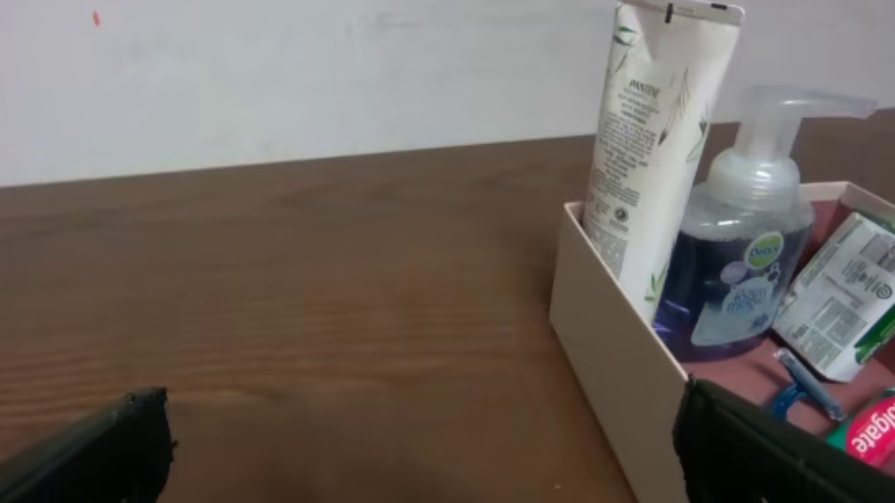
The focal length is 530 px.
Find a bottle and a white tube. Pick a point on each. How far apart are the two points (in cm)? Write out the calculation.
Bottle: pixel (743, 235), depth ≈ 27.8 cm
White tube: pixel (675, 35), depth ≈ 23.3 cm
Gap across the image ≈ 10.7 cm
Depth gap = 27.8 − 23.3 = 4.5 cm
Total distance = √(gap across the image² + depth gap²) = √(10.7² + 4.5²) = 11.6 cm
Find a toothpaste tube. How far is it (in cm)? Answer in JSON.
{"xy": [889, 420], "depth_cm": 26.4}
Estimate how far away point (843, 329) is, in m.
0.298
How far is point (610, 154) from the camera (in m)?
0.274
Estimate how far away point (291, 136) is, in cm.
59.8
